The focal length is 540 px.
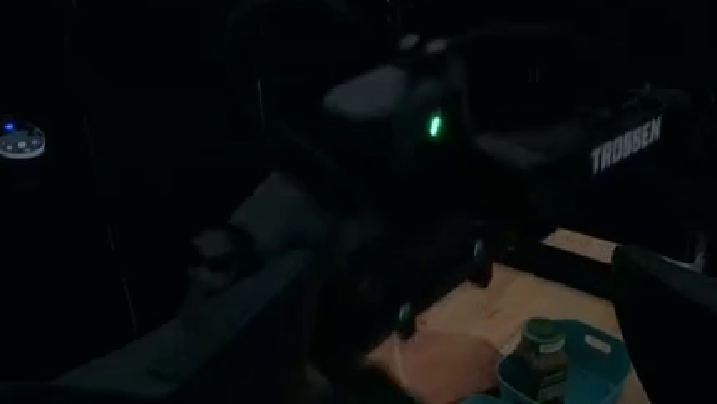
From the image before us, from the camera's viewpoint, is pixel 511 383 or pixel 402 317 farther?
pixel 511 383

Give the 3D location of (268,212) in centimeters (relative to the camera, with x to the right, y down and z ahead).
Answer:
(-4.0, 0.4, 25.5)

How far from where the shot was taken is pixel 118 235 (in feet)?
4.883

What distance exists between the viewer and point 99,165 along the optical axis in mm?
1415

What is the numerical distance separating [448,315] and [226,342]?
735mm

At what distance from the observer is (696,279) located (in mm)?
84

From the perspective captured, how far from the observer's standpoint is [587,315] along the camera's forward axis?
0.748 m

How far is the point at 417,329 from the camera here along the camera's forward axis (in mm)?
712

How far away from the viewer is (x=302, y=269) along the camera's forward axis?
99mm

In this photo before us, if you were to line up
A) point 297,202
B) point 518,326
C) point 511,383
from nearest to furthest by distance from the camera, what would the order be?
point 297,202
point 511,383
point 518,326

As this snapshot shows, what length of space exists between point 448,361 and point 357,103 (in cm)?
45.5

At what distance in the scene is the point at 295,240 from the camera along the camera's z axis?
0.241 metres

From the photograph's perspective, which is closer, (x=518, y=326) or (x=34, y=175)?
(x=518, y=326)

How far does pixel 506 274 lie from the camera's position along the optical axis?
87.1cm

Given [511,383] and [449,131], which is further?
[511,383]

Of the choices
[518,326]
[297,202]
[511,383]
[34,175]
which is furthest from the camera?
[34,175]

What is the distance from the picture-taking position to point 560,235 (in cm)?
96.4

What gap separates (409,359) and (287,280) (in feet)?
1.990

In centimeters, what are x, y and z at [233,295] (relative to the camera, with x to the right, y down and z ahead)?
(-1.8, 1.4, 8.4)

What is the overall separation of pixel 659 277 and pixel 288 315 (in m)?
0.061

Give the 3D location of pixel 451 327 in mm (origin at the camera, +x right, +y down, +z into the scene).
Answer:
(130, 174, 749)

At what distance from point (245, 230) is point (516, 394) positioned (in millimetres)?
401

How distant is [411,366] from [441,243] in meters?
0.404
